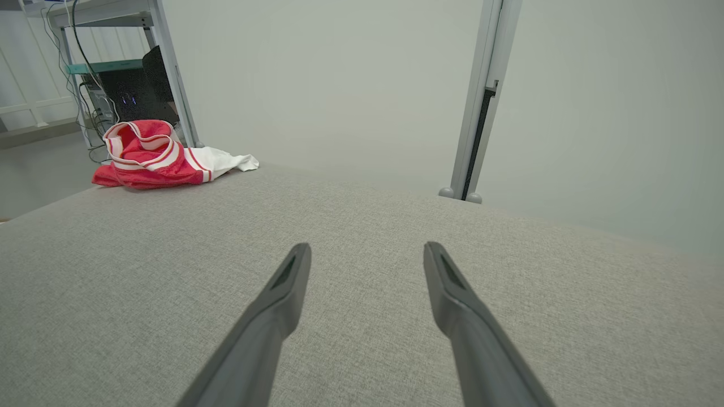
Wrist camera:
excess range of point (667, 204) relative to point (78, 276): 29.1 centimetres
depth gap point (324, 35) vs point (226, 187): 26.9 centimetres
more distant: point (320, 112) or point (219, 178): point (320, 112)
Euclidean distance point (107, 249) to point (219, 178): 19.6 centimetres
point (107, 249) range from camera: 28.7 centimetres
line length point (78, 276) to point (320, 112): 67.2 centimetres
